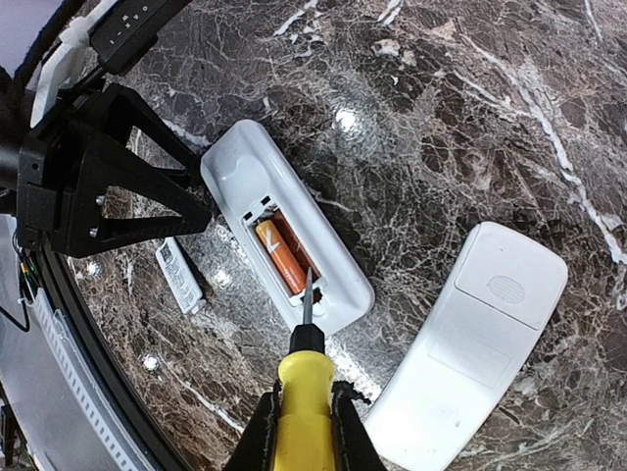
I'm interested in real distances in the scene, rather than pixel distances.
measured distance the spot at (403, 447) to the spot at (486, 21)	239 mm
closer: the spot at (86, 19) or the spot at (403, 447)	The spot at (86, 19)
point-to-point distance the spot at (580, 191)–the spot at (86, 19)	241 mm
